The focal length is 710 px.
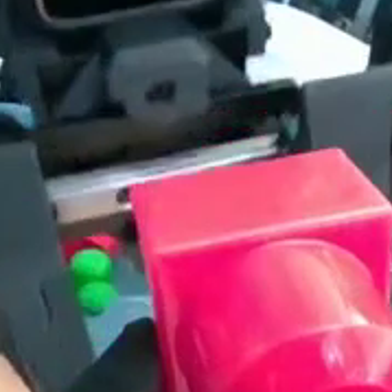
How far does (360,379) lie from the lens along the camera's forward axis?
0.207 ft

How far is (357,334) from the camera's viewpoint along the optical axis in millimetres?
64

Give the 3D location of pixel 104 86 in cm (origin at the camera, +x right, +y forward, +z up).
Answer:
(-2.1, 16.3, 2.5)

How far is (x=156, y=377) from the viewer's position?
3.38 inches

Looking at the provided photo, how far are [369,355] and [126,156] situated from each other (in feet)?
0.37

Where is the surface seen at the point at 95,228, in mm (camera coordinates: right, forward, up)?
(-25, 176, -8)

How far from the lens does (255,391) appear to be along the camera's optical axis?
63 mm

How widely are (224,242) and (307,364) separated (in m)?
0.02

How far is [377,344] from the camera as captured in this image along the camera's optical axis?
6.5 cm

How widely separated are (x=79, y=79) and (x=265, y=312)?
111mm

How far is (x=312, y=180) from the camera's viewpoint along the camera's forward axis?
0.08m

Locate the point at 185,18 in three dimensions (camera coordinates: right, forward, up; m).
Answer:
(-0.002, 0.166, 0.041)

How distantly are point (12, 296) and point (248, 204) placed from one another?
70mm

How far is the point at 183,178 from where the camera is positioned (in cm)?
8.1

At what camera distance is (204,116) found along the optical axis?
0.17 m

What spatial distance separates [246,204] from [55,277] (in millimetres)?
66

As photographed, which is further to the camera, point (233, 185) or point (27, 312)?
point (27, 312)

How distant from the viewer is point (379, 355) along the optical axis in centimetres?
6.5
